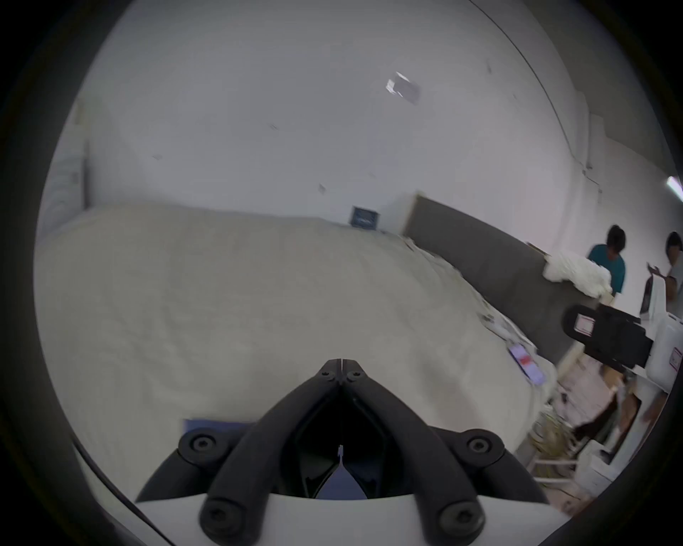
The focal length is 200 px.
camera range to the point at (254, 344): 308 millimetres
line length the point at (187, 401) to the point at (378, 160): 1304 millimetres
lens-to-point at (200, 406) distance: 183 millimetres
